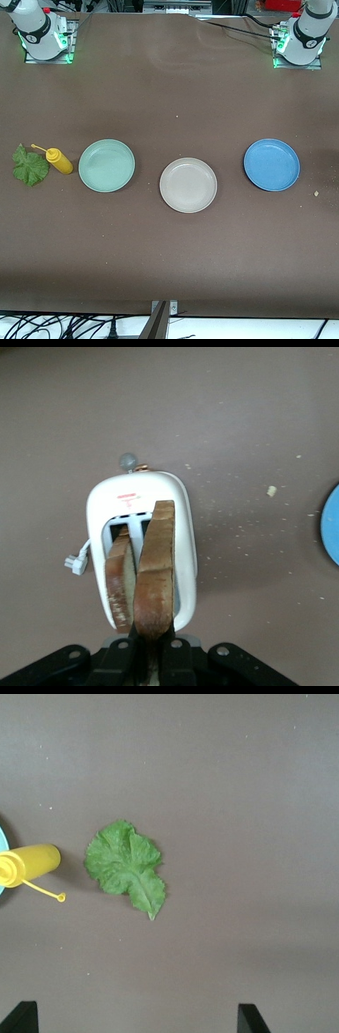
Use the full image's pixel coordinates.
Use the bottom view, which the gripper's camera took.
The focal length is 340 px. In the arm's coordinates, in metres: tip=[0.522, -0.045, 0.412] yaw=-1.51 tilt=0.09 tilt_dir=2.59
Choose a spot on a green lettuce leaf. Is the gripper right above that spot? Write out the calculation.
Green lettuce leaf: at (127, 865)
Spot straight below the gripper: (166, 877)
Gap right in the image ≈ -0.063 m
Gap up in the image ≈ 0.023 m
Image right, in the arm's axes = (cos(yaw), sin(yaw)) = (cos(-1.51), sin(-1.51)) = (0.061, -0.998)
Image up, in the arm's axes = (-sin(yaw), cos(yaw)) = (0.998, 0.061)
Move = gap right × image right + gap up × image up = -0.063 × (0.061, -0.998) + 0.023 × (0.998, 0.061) = (0.019, 0.064) m
Goal = tip + move = (0.522, -0.045) + (0.019, 0.064) = (0.541, 0.019) m
Length of the move = √(0.019² + 0.064²) = 0.067 m
Lined up (within 0.02 m)? 0.067 ≥ 0.02, so no
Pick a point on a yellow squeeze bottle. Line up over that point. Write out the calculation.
Yellow squeeze bottle: at (24, 863)
Spot straight below the gripper: (166, 877)
Gap right in the image ≈ -0.182 m
Gap up in the image ≈ 0.040 m
Image right, in the arm's axes = (cos(yaw), sin(yaw)) = (cos(-1.51), sin(-1.51)) = (0.061, -0.998)
Image up, in the arm's axes = (-sin(yaw), cos(yaw)) = (0.998, 0.061)
Move = gap right × image right + gap up × image up = -0.182 × (0.061, -0.998) + 0.040 × (0.998, 0.061) = (0.029, 0.184) m
Goal = tip + move = (0.522, -0.045) + (0.029, 0.184) = (0.551, 0.139) m
Length of the move = √(0.029² + 0.184²) = 0.186 m
Already lined up (within 0.02 m)? 0.186 ≥ 0.02, so no
